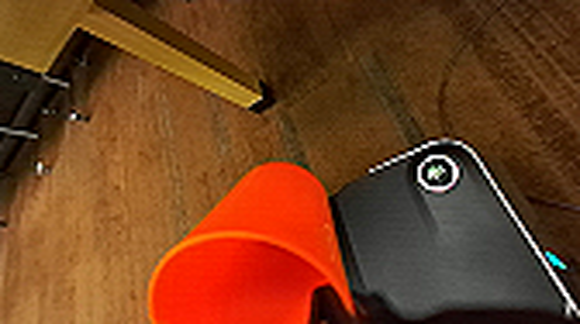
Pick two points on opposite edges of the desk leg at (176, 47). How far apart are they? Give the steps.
Actual size: about 9.3 cm
Edge pixels: (166, 69), (183, 36)
Size in pixels = sqrt((183 - 166)^2 + (69 - 36)^2) = 37 px
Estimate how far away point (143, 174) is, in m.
1.572
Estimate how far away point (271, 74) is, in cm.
112.2
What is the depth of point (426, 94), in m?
0.767
